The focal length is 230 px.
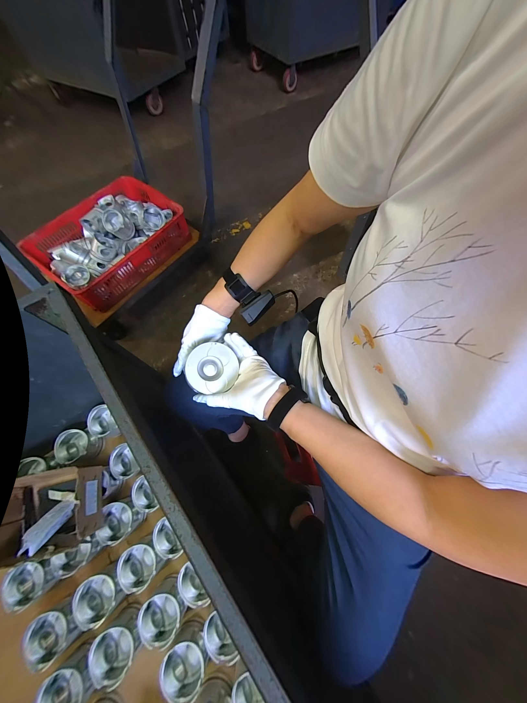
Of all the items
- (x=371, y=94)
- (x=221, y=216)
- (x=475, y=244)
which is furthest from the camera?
(x=221, y=216)

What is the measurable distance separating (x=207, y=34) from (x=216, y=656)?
1.622 m

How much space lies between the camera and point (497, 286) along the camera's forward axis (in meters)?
0.127

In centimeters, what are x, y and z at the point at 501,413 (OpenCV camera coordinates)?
(14.4, 3.8, 13.8)

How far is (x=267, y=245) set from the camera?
0.372 meters

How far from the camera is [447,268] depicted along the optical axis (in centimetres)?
14.5

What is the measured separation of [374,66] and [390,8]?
2.788ft

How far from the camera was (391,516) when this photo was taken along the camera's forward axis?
236 millimetres

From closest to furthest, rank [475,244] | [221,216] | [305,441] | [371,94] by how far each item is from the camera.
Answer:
1. [475,244]
2. [371,94]
3. [305,441]
4. [221,216]

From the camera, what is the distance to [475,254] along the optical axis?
13.2cm

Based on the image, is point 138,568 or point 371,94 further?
point 138,568

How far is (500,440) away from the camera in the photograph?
141mm

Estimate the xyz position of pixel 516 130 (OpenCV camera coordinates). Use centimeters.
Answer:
(12.2, -10.6, 11.0)

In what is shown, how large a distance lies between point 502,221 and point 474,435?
128mm

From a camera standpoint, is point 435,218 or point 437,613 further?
point 437,613

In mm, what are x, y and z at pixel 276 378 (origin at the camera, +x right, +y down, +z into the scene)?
(21, 42, 352)

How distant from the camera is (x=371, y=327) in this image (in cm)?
19.4

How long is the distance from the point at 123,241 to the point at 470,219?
4.195ft

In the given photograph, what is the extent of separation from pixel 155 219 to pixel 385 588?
4.442 feet

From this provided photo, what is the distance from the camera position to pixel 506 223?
0.389 ft

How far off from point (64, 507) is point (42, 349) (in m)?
0.407

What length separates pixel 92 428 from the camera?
68.5cm

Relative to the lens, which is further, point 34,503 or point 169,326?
point 169,326
